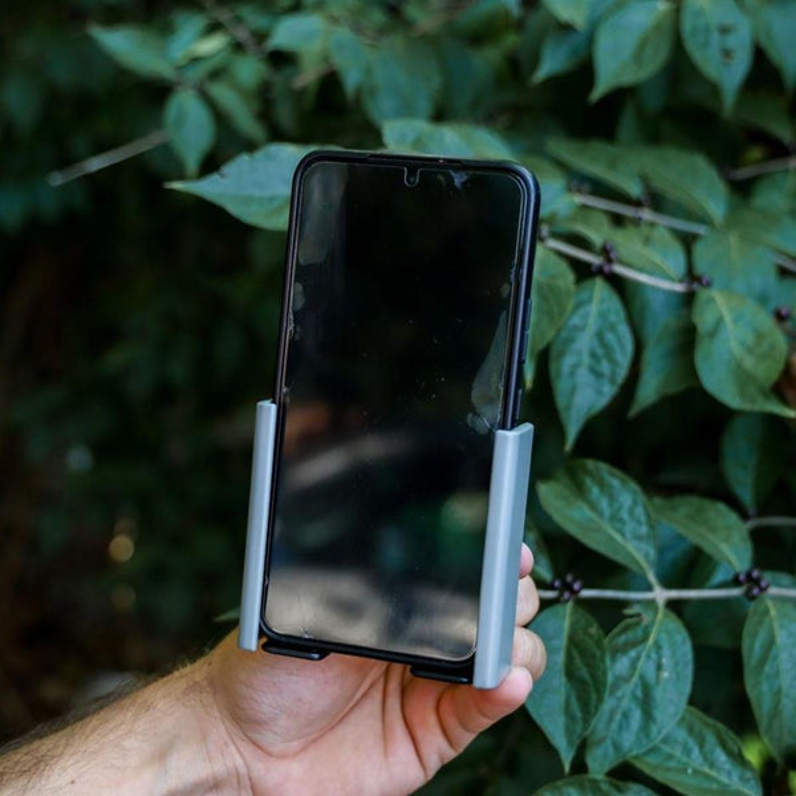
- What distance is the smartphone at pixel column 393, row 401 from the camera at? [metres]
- around 0.593 m
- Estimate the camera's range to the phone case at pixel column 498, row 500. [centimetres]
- around 56.6 cm
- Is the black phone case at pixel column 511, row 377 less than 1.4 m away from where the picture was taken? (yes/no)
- yes
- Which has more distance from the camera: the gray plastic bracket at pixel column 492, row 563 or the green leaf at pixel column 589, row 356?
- the green leaf
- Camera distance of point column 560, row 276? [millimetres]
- around 673 mm
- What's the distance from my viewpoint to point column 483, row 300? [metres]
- around 0.580 m
